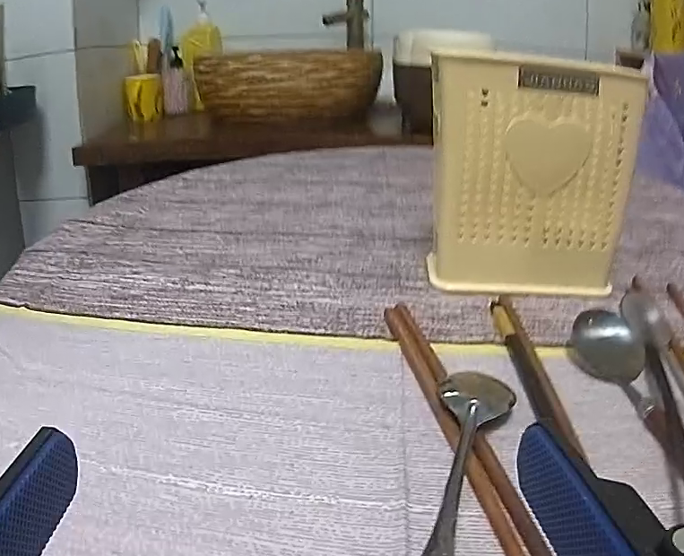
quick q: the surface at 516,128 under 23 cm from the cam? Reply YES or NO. NO
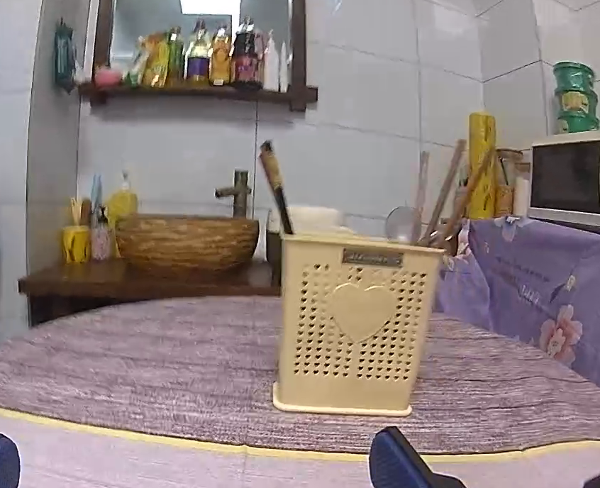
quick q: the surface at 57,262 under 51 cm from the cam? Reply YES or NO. NO
